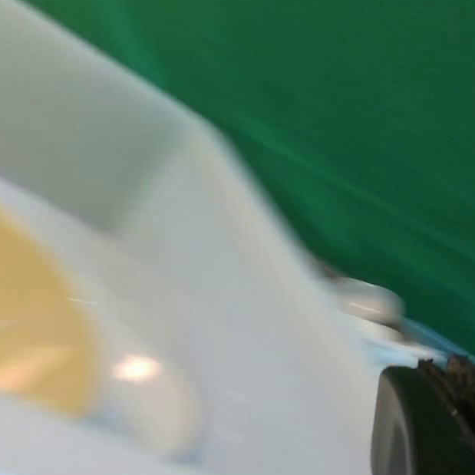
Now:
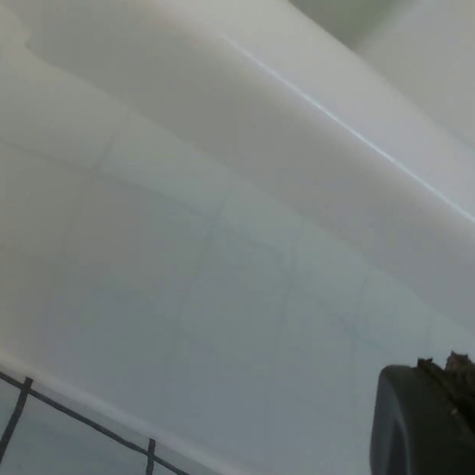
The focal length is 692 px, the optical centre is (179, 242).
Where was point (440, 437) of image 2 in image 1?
on the gripper
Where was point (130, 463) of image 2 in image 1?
out of view
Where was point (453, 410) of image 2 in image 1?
on the gripper
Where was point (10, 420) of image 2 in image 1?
out of view
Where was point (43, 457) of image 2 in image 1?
out of view
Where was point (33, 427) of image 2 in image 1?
out of view
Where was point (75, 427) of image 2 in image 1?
out of view
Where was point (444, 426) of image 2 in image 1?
on the gripper
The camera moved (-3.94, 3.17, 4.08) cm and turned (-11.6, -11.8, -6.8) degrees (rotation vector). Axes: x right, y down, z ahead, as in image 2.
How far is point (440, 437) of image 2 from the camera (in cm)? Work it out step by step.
In image 1: it moves with the camera, so can't triangulate
Depth by eye ≈ 9.3 cm
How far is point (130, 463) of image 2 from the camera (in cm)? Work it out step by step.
In image 1: out of view, so can't triangulate
Depth by eye ≈ 24.3 cm
